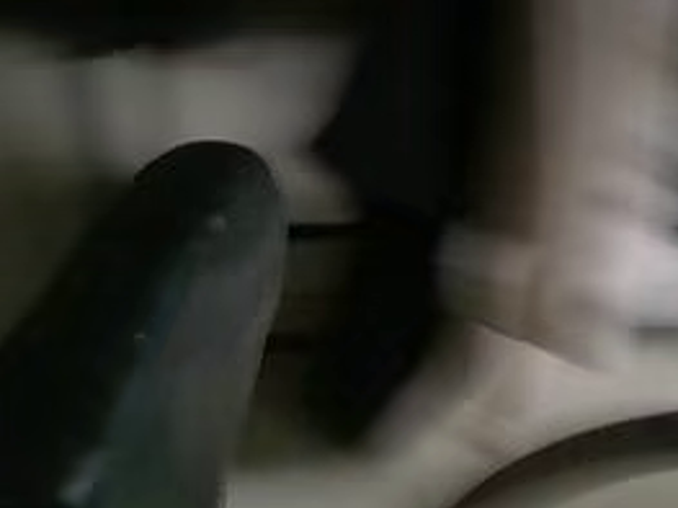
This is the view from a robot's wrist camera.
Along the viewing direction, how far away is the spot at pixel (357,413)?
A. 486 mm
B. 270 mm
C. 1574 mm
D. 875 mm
D
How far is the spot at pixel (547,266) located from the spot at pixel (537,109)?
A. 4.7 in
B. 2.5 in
A
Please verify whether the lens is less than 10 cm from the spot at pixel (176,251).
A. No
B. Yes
B
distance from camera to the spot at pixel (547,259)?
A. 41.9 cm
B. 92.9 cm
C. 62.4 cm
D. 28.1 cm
C
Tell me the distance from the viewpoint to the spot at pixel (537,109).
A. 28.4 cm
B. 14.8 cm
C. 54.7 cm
C
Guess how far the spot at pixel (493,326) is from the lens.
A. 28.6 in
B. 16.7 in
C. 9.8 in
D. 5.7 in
A
